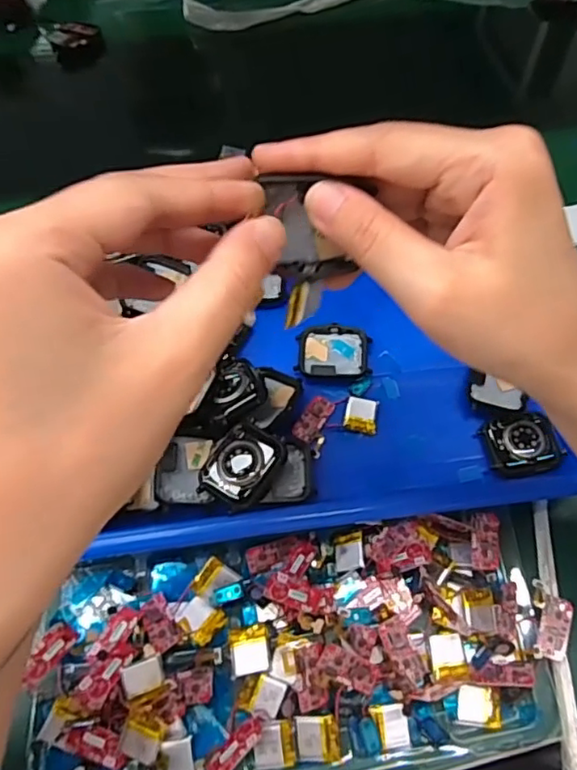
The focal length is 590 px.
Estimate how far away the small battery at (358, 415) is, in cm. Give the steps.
Edges: (360, 397), (360, 435)
Physical size ≈ 2.3 cm
Size in the image = 435 − 397 = 38 px
Depth = focal length × physical size / size in the image = 590 × 2.3 / 38 = 35.7 cm
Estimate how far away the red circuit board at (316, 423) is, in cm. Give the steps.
Edges: (325, 397), (301, 441)
Physical size ≈ 3.0 cm
Size in the image = √((325 − 301)² + (441 − 397)²) = 50 px
Depth = focal length × physical size / size in the image = 590 × 3.0 / 50 = 35.4 cm
